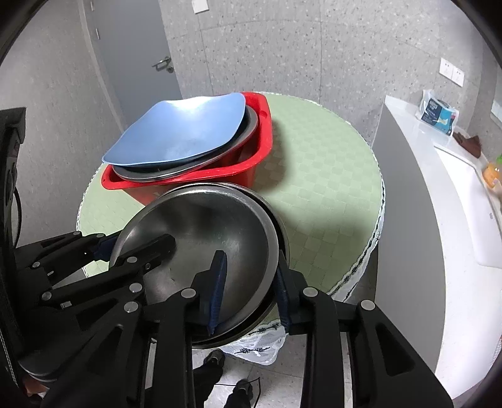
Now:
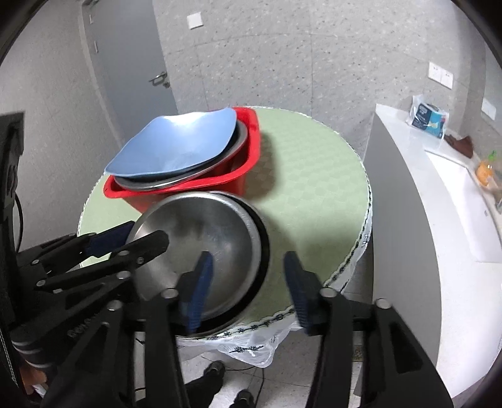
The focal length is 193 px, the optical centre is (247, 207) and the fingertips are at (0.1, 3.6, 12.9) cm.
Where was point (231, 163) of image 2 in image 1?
[239, 152]
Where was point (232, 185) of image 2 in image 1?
[241, 177]
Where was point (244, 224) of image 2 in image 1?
[258, 220]
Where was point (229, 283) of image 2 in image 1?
[243, 282]
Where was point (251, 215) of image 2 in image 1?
[264, 210]
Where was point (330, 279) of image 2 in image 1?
[343, 280]
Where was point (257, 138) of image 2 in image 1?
[269, 126]
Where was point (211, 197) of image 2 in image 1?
[220, 191]
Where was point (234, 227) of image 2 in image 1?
[246, 223]
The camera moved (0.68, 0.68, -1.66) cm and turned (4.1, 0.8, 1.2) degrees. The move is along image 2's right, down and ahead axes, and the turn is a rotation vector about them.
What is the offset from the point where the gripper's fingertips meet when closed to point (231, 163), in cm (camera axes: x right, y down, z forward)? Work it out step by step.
In image 1: (239, 152)
Lens distortion: small
With the camera's turn undone = (239, 152) rotated by (-4.1, -0.8, -1.2) degrees = (235, 167)
Parallax in x = 235 - 231 = 4 px, too small to triangulate
Depth by eye ≈ 20.9 cm
Right of the camera ≈ -1.8 cm
Down from the camera ≈ -5.0 cm
Offset = (right, down, depth) - fingertips = (-1.8, -5.0, 20.9) - (0.1, 3.6, 12.9) = (-1.9, -8.6, 8.0) cm
Between the fingers? no
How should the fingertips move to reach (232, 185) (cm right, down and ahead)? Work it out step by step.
In image 1: (241, 177)
Lens distortion: small
With the camera's turn undone = (241, 177) rotated by (-4.1, -0.8, -1.2) degrees = (238, 191)
Parallax in x = 238 - 232 = 6 px, too small to triangulate
Depth by eye ≈ 19.1 cm
Right of the camera = (x - centre x) × depth / focal length = (232 - 247) × 19.1 / 193 = -1.5 cm
Down from the camera = (y - centre y) × depth / focal length = (185 - 207) × 19.1 / 193 = -2.2 cm
Offset = (right, down, depth) - fingertips = (-1.5, -2.2, 19.1) - (0.1, 3.6, 12.9) = (-1.6, -5.8, 6.2) cm
Between the fingers? no
